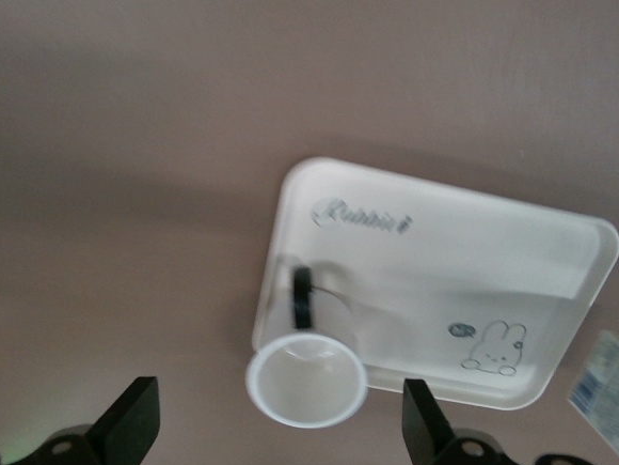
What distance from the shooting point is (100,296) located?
404 mm

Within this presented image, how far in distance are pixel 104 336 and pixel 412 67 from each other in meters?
0.388

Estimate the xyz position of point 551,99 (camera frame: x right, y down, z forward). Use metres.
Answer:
(0.196, -0.107, 0.337)

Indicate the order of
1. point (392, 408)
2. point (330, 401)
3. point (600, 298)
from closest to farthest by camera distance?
1. point (330, 401)
2. point (600, 298)
3. point (392, 408)

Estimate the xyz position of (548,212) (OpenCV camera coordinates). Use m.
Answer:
(0.212, -0.018, 0.367)

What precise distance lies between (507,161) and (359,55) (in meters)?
0.154

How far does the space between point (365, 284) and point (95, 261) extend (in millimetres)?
259

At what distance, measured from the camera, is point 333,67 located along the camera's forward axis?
330mm

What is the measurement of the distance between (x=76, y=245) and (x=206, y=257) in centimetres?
12.3

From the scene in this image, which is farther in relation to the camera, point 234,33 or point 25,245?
point 25,245

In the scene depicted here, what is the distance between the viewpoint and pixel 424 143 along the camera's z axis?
1.148 ft

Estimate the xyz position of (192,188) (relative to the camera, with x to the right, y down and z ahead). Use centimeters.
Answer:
(-10.3, -3.8, 36.5)

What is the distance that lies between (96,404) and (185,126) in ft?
1.080

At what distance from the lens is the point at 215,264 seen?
39.1 centimetres

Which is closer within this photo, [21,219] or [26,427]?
[21,219]

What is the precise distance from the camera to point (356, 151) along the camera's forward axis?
353 mm

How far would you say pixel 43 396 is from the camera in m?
0.449

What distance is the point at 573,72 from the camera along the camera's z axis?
0.329m

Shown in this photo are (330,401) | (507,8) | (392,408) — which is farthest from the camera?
(392,408)

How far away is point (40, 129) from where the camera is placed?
34.8 centimetres

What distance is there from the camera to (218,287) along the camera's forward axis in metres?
0.399

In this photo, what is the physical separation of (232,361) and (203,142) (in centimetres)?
22.6

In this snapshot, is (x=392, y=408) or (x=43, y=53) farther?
(x=392, y=408)
